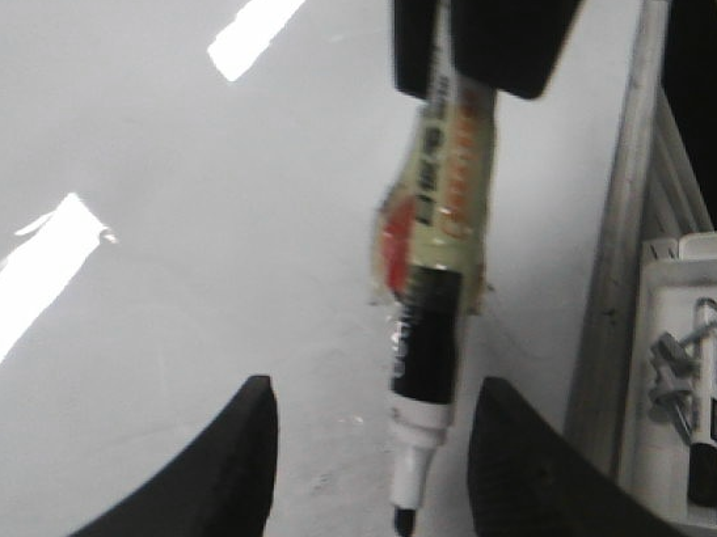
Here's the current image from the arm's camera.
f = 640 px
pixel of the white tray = (662,383)
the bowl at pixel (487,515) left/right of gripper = Not in this picture
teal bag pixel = No teal bag visible
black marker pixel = (704,394)
